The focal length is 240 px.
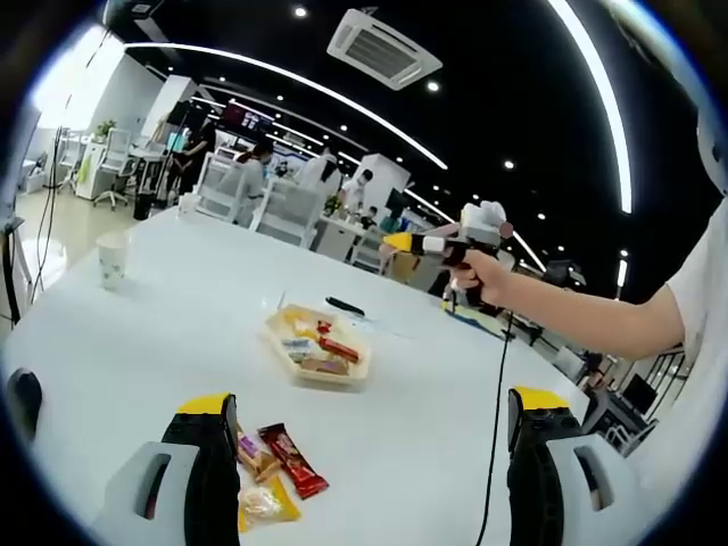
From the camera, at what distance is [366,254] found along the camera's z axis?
3.227 m

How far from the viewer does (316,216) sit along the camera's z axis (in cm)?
182.0

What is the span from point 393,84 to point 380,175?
342.2 centimetres

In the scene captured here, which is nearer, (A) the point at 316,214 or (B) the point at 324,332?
(B) the point at 324,332

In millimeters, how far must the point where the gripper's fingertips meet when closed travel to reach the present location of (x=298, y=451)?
183

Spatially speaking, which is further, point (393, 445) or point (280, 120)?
point (280, 120)

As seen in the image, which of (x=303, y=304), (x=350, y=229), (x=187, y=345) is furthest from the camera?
(x=350, y=229)

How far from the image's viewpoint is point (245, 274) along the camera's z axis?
0.567m

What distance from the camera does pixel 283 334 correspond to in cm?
41.4

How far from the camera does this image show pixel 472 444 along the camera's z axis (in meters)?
0.348

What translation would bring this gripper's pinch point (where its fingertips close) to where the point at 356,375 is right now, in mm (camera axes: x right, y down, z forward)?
(-18, 113, 275)

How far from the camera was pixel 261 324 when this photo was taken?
0.421 meters

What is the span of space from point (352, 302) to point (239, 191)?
157.8 centimetres

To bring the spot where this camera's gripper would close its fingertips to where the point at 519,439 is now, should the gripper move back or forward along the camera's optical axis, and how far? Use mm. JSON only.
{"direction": "back", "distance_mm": 60}

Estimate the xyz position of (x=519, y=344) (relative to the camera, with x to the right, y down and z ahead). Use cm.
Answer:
(105.8, 43.5, 141.4)

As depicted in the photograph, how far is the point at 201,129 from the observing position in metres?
2.376

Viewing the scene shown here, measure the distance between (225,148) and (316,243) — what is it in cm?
162.3

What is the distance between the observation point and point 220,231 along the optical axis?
74.9 cm

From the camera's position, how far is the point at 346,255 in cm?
301.4

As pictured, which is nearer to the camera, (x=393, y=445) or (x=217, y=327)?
(x=393, y=445)

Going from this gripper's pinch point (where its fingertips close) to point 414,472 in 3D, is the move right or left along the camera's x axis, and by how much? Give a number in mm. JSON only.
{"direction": "right", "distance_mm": 67}

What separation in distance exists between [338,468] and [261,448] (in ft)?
0.309

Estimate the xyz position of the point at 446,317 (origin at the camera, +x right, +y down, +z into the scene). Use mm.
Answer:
(382, 176, 1131)

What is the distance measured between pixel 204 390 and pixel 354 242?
9.668 ft

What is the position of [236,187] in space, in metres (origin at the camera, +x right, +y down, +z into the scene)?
(-1.085, -0.778, 1.657)

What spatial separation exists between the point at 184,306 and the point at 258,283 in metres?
0.237

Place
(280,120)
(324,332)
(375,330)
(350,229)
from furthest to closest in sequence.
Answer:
(280,120) > (350,229) > (375,330) > (324,332)
